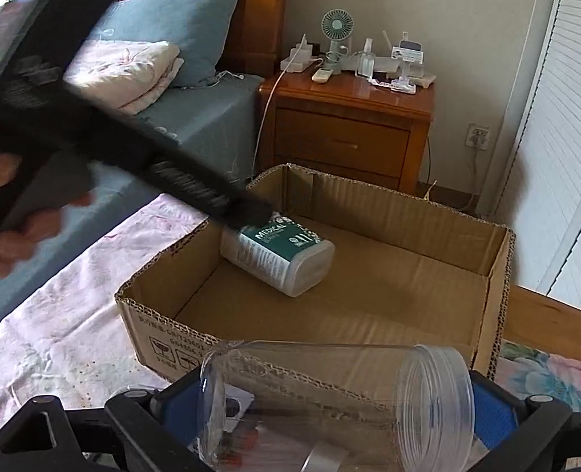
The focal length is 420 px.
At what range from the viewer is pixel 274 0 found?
1.18m

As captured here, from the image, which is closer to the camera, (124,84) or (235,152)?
(124,84)

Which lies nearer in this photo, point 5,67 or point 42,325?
point 5,67

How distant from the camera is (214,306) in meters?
0.36

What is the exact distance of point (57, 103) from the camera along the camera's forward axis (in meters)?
0.14

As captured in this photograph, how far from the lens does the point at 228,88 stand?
3.832 feet

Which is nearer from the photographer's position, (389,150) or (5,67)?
(5,67)

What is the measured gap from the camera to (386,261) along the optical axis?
1.389 ft

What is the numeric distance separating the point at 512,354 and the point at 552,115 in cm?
94.3

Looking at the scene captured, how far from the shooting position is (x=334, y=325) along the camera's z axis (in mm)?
342

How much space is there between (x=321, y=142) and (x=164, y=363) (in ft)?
3.19

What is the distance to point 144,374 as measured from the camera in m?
0.32

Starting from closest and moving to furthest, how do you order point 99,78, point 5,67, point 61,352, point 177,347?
1. point 5,67
2. point 177,347
3. point 61,352
4. point 99,78

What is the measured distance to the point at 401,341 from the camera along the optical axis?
33.1cm

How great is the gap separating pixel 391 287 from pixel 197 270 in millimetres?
179

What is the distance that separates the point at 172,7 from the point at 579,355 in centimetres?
130.9

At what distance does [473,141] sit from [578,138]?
0.66 metres

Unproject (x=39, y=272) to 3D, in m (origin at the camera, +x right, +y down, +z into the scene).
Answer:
(-0.375, 0.045, 0.550)

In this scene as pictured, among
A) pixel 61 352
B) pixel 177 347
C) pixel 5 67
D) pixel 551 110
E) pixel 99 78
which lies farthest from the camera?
pixel 551 110

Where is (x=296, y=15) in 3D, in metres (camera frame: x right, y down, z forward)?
(0.002, -0.765, 1.335)

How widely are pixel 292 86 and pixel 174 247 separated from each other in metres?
0.92

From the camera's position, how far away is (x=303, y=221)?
1.556 ft

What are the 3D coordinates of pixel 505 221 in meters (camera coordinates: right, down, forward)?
(0.709, -0.058, 1.284)
